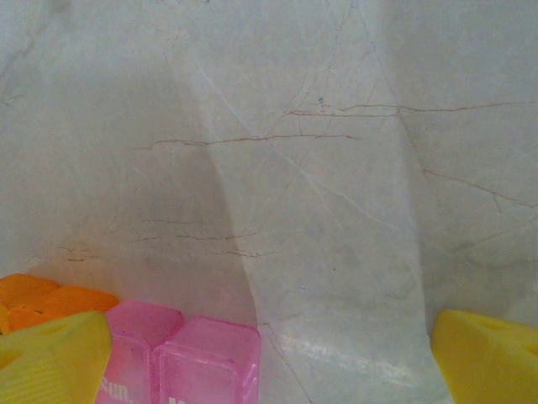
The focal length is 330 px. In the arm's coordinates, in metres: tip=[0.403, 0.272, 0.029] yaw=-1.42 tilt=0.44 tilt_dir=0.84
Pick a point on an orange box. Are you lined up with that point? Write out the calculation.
Orange box: at (50, 303)
Where the gripper would land: (282, 307)
Offset right in the image ≈ -0.078 m
Offset up in the image ≈ -0.001 m
Image right, in the arm's axes = (cos(yaw), sin(yaw)) = (cos(-1.42), sin(-1.42)) = (0.150, -0.989)
Image up, in the arm's axes = (-sin(yaw), cos(yaw)) = (0.989, 0.150)
Move = offset right × image right + offset up × image up = -0.078 × (0.150, -0.989) + (-0.001) × (0.989, 0.150) = (-0.013, 0.077) m
New position = tip + move = (0.403, 0.272) + (-0.013, 0.077) = (0.390, 0.349) m
Length of the move = √((-0.013)² + 0.077²) = 0.078 m
Lined up (within 0.02 m)? 0.078 ≥ 0.02, so no
